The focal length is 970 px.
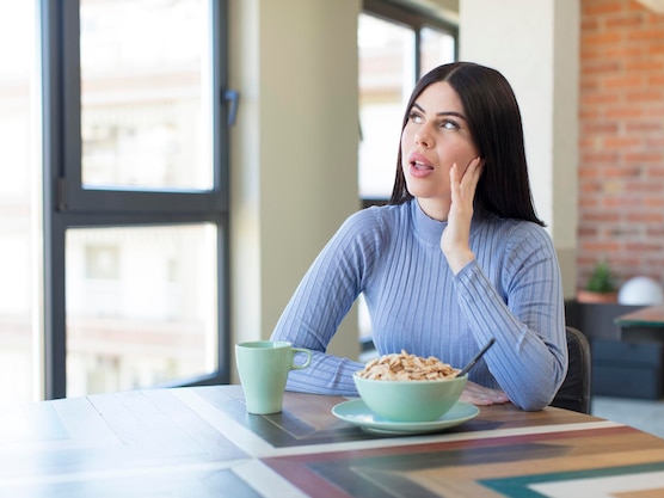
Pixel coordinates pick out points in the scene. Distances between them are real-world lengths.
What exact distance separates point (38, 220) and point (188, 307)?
0.75m

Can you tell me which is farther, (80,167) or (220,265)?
(220,265)

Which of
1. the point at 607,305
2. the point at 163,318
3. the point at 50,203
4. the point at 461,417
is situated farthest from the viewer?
the point at 607,305

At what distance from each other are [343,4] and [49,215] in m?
1.60

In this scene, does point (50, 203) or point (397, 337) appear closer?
point (397, 337)

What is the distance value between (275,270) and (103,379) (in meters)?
0.74

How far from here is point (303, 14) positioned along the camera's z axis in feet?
11.6

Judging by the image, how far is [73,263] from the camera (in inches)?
112

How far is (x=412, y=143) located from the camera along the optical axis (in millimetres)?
1704

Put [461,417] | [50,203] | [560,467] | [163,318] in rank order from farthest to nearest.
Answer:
[163,318] → [50,203] → [461,417] → [560,467]

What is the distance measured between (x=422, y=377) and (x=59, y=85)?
180 cm

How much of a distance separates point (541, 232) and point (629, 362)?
11.2 ft

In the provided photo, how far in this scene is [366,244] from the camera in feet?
5.80

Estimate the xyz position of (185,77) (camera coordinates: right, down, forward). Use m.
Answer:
(-0.50, -0.58, 3.28)

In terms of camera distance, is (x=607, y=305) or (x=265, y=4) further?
(x=607, y=305)

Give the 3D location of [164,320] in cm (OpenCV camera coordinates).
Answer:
(-56, 24, 324)

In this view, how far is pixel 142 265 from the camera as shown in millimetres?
3118

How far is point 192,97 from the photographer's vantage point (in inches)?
131

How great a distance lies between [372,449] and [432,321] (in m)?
0.51

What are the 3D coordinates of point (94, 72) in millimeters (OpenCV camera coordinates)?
(-703, -524, 2874)

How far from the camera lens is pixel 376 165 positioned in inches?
178

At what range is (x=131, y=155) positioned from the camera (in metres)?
3.06

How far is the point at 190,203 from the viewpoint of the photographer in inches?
127
